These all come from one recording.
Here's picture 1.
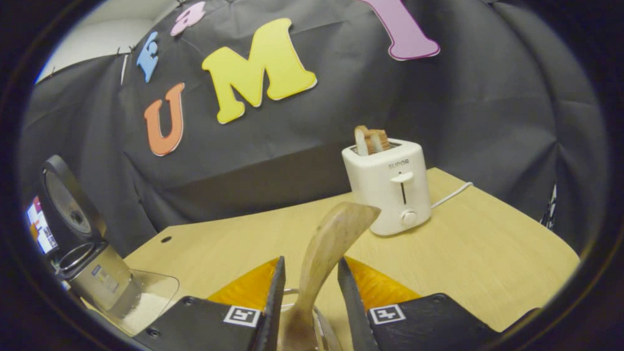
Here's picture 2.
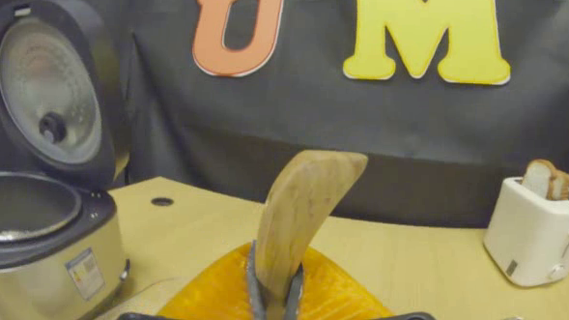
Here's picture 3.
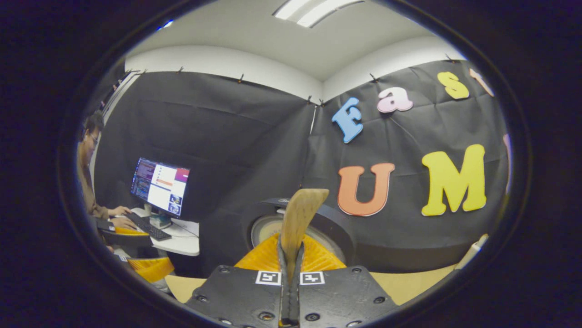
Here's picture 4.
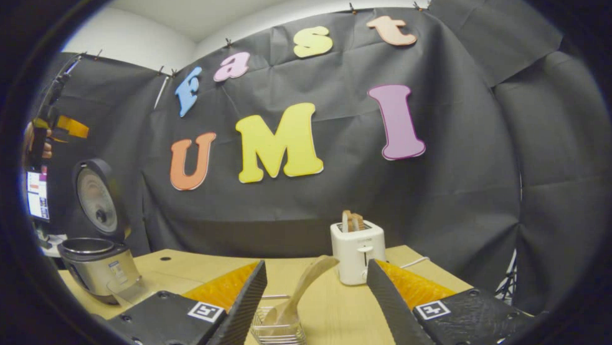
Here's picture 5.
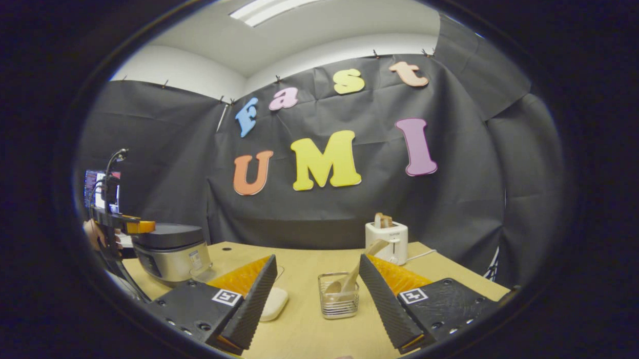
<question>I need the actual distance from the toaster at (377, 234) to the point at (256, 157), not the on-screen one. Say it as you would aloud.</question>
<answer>eighty-eight centimetres</answer>
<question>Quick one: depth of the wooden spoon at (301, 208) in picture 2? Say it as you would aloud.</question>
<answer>eleven centimetres</answer>
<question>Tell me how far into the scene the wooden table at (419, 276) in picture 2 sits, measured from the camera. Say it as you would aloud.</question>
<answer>forty-four centimetres</answer>
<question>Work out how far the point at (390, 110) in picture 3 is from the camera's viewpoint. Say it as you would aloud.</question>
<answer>sixty-seven centimetres</answer>
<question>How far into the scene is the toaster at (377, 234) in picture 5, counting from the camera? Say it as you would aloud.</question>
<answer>fifty centimetres</answer>
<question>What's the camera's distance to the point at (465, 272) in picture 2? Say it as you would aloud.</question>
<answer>forty-four centimetres</answer>
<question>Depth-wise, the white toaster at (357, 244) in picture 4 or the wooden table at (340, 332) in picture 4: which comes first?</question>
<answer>the wooden table</answer>
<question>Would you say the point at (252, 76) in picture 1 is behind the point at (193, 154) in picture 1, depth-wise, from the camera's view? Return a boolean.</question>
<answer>false</answer>
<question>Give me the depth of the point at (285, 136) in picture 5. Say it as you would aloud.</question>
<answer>ninety-nine centimetres</answer>
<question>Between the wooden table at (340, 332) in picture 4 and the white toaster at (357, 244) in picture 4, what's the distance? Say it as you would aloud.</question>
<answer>twenty-four centimetres</answer>
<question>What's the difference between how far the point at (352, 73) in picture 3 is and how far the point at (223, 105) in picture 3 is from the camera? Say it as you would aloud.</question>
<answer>fifty-seven centimetres</answer>
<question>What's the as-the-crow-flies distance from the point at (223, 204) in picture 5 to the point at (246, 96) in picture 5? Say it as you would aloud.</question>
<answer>one hundred twelve centimetres</answer>
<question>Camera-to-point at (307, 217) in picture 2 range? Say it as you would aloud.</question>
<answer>eleven centimetres</answer>
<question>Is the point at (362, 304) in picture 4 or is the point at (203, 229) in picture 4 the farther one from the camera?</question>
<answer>the point at (203, 229) in picture 4</answer>
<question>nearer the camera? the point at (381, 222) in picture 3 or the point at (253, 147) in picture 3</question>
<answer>the point at (381, 222) in picture 3</answer>
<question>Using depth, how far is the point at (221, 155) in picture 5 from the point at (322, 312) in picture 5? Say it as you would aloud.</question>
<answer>one hundred thirty-three centimetres</answer>
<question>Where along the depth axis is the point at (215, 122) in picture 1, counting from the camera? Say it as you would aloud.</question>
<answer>sixty-two centimetres</answer>
